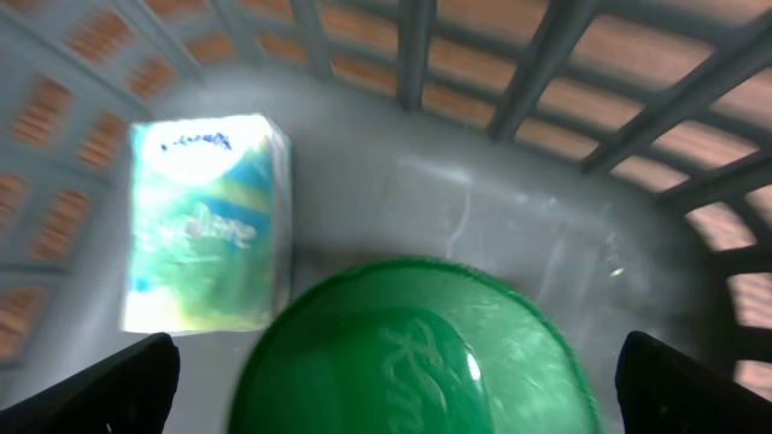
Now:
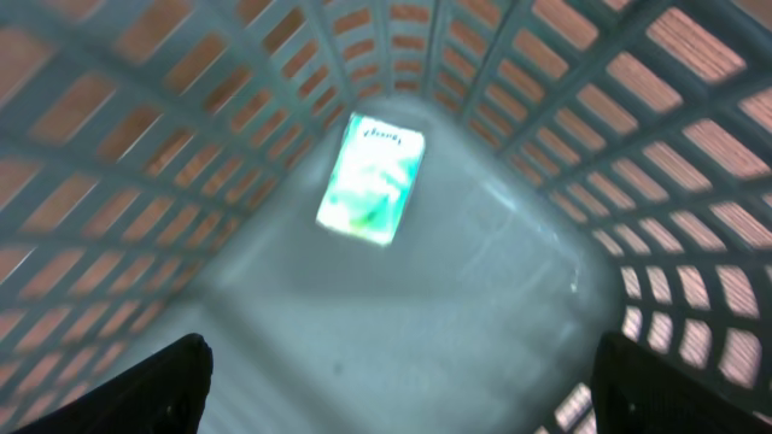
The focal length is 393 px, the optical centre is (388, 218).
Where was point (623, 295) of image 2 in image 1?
[707, 257]
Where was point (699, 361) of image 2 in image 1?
out of view
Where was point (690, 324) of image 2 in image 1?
out of view
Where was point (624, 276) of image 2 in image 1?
[698, 222]
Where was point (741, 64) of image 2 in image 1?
out of view
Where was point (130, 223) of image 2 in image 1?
out of view
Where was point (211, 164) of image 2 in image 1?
out of view
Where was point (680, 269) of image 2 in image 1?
out of view
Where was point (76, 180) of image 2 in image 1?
out of view
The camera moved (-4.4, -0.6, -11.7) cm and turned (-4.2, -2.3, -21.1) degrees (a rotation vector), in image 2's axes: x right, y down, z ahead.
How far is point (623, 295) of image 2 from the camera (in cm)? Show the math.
In image 1: (707, 257)
Lens distortion: small
Corrected for the turn = (707, 257) rotated by (4.2, 2.3, 21.1) degrees = (697, 346)
Shift in x = 697 - 623 = 74 px
Pixels from centre = 697 - 388 = 309 px
Depth = (focal length · move right - pixels from centre · move ahead) / shift = (393 · (-4.4) - 309 · (-11.7)) / 74 = (-1729.2 - (-3615.3)) / 74 = 1886.1 / 74 = 25.5 cm
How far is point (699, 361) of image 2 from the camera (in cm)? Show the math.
In image 1: out of view, so can't triangulate
Depth by eye ≈ 18.8 cm
